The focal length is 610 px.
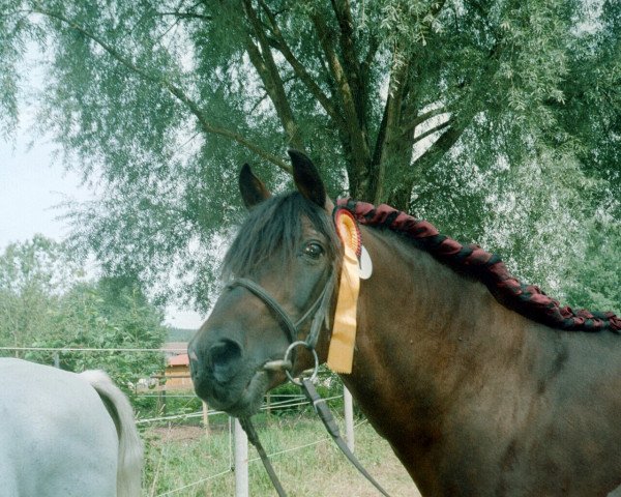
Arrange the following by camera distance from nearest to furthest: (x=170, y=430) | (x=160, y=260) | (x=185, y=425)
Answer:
(x=170, y=430) → (x=185, y=425) → (x=160, y=260)

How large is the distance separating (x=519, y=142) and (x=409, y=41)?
7.87 ft

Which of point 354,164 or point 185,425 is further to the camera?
point 354,164

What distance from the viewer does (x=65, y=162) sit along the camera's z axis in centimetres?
1213

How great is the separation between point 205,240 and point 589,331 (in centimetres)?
1109

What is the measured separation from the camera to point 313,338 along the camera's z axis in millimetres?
2061

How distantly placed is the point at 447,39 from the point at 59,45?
673 centimetres

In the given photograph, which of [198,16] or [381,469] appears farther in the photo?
[198,16]

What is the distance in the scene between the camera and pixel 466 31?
9797 mm

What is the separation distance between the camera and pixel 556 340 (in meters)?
2.34

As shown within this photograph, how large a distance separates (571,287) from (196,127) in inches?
293

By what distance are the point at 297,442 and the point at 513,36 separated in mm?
5764

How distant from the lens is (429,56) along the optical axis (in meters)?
8.80

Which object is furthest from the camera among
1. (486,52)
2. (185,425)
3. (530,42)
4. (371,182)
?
(371,182)

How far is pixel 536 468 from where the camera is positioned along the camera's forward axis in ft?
6.79

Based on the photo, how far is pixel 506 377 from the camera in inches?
88.1

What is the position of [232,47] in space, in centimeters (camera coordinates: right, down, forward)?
(-134, -345, 1038)

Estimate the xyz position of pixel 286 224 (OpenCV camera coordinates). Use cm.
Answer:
(-8, -8, 210)

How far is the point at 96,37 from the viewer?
10484 mm

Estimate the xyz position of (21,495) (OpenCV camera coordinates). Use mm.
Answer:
(-1035, 883, 2166)

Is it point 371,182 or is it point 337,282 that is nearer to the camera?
point 337,282

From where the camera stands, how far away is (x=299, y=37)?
11398 millimetres

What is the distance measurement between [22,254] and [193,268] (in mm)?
3427
